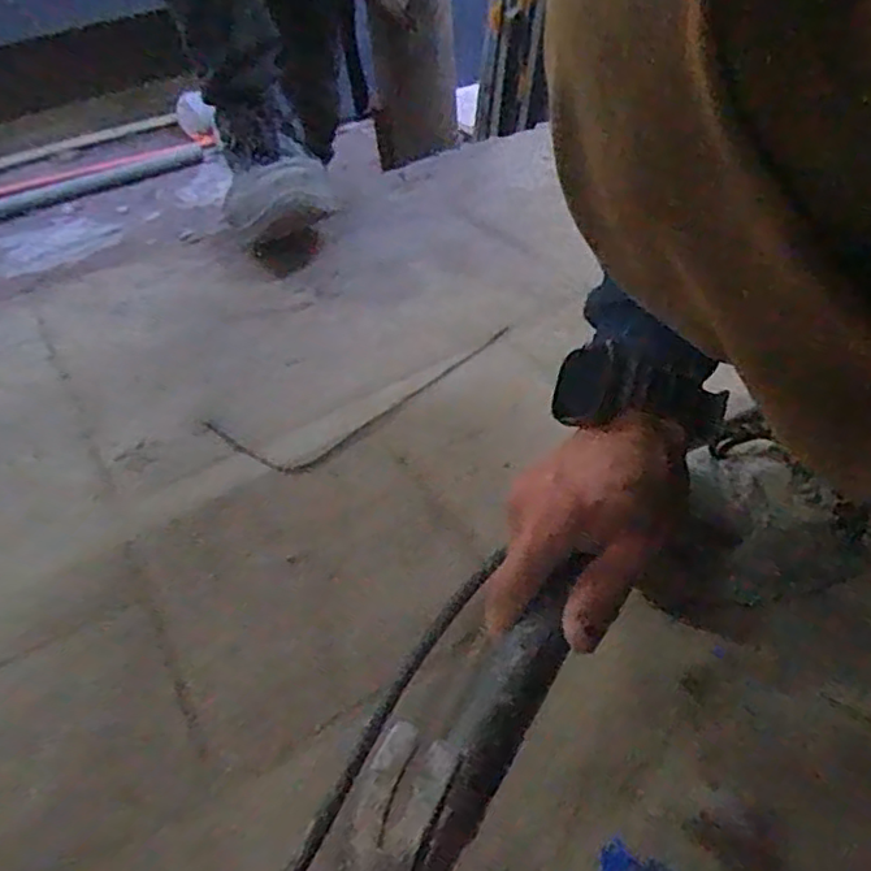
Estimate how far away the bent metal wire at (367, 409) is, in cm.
63.3
